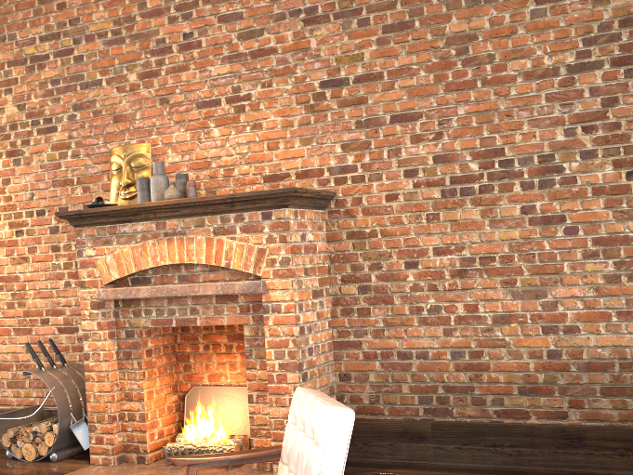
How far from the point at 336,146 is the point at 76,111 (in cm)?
239

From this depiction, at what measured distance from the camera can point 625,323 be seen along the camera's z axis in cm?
497

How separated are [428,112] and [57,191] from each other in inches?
130

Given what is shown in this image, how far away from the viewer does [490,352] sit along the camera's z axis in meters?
5.33

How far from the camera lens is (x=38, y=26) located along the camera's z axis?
7.05 m

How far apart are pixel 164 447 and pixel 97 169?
7.72 ft

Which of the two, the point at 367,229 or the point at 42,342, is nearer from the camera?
the point at 367,229

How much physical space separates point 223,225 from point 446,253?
1512mm

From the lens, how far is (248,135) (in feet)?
20.2

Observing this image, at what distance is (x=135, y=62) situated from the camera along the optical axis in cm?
661

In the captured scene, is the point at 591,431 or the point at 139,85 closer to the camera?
the point at 591,431

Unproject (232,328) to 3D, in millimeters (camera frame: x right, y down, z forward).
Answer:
(-626, 685, 6169)

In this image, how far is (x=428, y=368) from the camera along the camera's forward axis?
552cm

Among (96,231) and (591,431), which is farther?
(96,231)

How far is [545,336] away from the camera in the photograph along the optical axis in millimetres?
5178

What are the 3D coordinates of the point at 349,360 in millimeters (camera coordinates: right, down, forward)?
(237, 866, 5779)

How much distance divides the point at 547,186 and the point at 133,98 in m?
3.33

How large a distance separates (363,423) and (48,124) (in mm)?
3659

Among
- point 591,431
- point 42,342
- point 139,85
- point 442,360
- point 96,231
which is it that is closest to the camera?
point 591,431

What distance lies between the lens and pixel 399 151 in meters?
5.62

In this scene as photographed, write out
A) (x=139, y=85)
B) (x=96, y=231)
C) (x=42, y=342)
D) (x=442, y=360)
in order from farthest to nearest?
1. (x=42, y=342)
2. (x=139, y=85)
3. (x=96, y=231)
4. (x=442, y=360)

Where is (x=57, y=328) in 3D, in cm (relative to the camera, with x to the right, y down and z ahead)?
(-219, 77, 698)

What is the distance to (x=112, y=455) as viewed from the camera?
603cm
